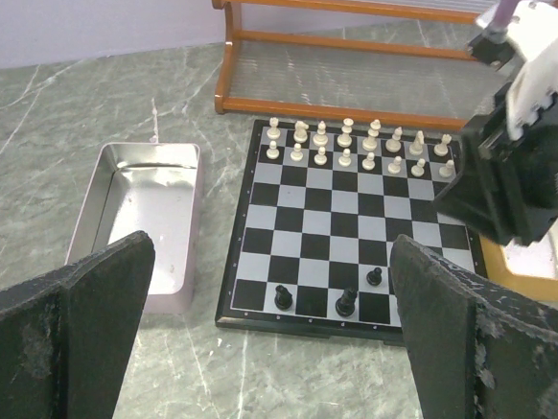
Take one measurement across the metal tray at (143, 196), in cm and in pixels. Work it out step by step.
Real size: about 12.8 cm
Edges: (77, 219), (197, 230)
Size in the image = sqrt((197 - 77)^2 + (230 - 219)^2) = 121 px
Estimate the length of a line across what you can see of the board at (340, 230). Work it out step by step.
Real size: about 27.8 cm
Edges: (235, 221), (479, 244)
Size in the image = sqrt((479 - 235)^2 + (244 - 221)^2) = 245 px
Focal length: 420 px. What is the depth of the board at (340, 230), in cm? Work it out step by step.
Distance = focal length * real size / size in the image = 420 * 27.8 / 245 = 47.7 cm
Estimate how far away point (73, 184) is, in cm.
50.9
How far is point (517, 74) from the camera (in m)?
0.239
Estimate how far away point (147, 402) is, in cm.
37.0
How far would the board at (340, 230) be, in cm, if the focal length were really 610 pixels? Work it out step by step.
Distance = focal length * real size / size in the image = 610 * 27.8 / 245 = 69.2 cm
